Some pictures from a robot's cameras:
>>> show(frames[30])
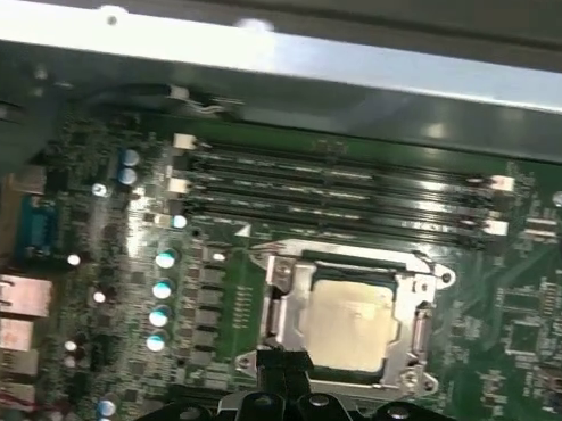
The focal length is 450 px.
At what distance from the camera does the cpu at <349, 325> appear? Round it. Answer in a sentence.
The distance between the lens and the cpu at <349, 325> is 9 inches.
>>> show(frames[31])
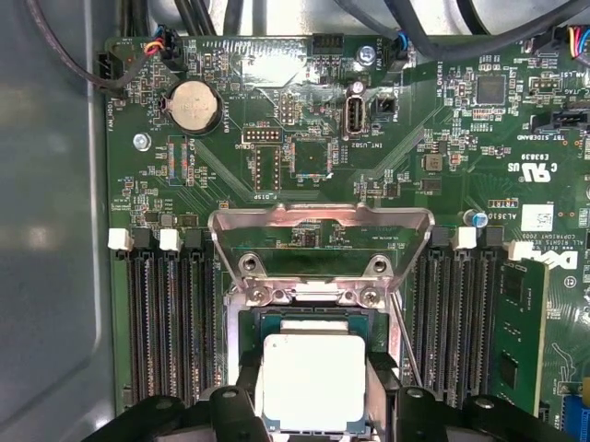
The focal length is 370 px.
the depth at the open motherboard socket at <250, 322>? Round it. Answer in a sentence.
The open motherboard socket at <250, 322> has a depth from the camera of 6 inches.
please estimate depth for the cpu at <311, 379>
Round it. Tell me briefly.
The camera depth at the cpu at <311, 379> is 6 inches.
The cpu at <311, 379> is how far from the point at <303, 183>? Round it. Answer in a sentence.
The Euclidean distance from the point at <303, 183> to the cpu at <311, 379> measures 3 inches.
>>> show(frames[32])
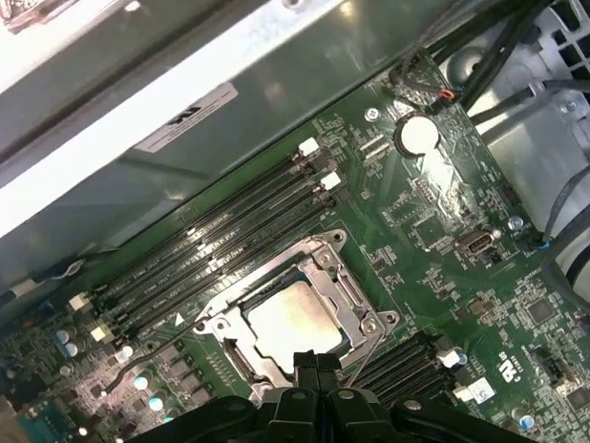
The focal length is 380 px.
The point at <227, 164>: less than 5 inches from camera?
no
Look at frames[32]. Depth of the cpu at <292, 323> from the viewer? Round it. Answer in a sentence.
Along the camera's viewing axis, the cpu at <292, 323> is 8 inches out.
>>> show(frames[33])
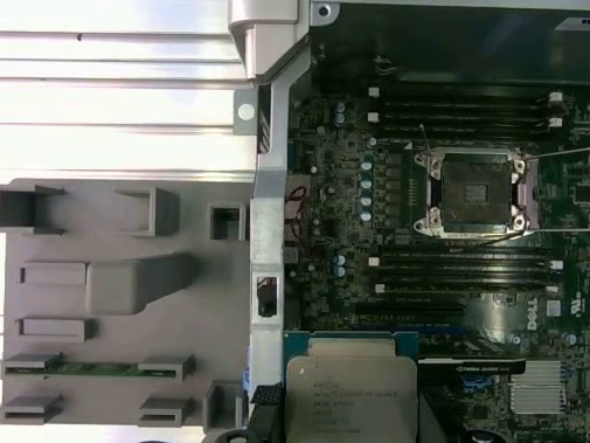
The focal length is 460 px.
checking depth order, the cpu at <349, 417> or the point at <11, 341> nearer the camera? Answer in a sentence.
When the cpu at <349, 417> and the point at <11, 341> are compared by distance to the camera, the closer is the cpu at <349, 417>.
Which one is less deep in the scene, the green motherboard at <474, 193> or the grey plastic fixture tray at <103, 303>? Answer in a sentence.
Of the green motherboard at <474, 193> and the grey plastic fixture tray at <103, 303>, the lower depth value goes to the grey plastic fixture tray.
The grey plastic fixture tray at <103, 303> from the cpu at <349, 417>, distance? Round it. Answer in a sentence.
Going straight from the grey plastic fixture tray at <103, 303> to the cpu at <349, 417> covers 7 inches.
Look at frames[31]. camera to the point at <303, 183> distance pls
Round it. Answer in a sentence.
Looking through the camera, the point at <303, 183> is about 6 inches away.
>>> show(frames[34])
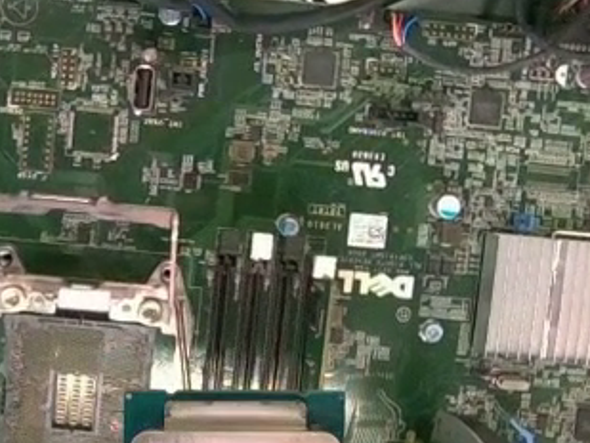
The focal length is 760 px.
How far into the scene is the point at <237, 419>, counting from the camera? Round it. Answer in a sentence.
Along the camera's viewing axis, the point at <237, 419> is 6 inches out.
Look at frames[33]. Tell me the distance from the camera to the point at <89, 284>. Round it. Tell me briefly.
The point at <89, 284> is at a depth of 10 inches.
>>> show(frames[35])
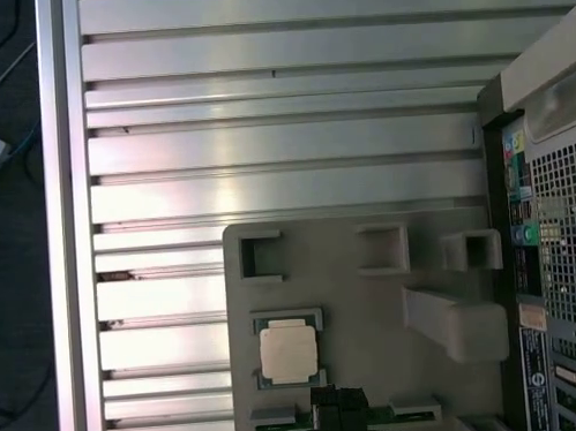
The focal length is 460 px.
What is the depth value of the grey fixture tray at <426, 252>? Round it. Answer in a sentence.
In camera coordinates, the grey fixture tray at <426, 252> has a depth of 14 inches.
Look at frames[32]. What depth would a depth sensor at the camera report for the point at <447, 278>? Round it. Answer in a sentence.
From the lens, the point at <447, 278> is about 9 inches away.
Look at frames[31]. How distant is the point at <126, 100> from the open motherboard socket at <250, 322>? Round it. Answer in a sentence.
Measured in 3D, the distance from the open motherboard socket at <250, 322> to the point at <126, 100> is 4 inches.
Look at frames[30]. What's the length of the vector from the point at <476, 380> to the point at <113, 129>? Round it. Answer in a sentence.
Going straight from the point at <476, 380> to the point at <113, 129> covers 9 inches.
